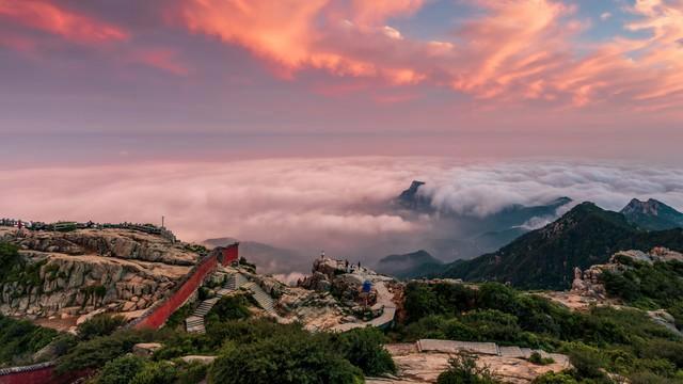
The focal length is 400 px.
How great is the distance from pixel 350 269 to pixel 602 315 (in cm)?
2276

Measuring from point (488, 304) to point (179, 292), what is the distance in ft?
79.8

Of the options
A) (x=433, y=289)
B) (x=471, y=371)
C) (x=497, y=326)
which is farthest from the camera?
(x=433, y=289)

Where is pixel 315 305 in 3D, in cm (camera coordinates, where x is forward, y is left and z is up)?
(3378, 223, -968)

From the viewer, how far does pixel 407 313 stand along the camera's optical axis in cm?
3198

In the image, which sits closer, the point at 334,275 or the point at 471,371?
the point at 471,371

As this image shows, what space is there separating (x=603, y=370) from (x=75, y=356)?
2415 centimetres

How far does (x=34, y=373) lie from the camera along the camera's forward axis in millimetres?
19734

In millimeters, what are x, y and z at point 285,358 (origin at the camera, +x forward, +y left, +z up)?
(11812, 1668, -4973)

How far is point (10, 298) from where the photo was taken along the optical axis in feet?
116

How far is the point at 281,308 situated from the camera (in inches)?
1319

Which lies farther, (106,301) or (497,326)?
(106,301)

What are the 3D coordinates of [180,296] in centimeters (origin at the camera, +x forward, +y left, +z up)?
(3178, 1287, -833)

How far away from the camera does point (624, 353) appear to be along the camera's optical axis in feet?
66.0

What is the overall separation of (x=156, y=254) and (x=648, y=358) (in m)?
40.6

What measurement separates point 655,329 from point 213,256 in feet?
120

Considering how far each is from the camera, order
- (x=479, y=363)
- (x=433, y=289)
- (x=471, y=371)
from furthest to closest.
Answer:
(x=433, y=289)
(x=479, y=363)
(x=471, y=371)

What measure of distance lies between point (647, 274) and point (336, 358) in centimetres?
5109

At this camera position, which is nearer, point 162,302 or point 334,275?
point 162,302

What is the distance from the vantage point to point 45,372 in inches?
787

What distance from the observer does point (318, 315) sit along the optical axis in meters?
32.5

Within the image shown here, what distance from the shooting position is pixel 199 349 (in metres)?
19.7

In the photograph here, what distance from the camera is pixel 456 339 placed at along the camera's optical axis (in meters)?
21.6
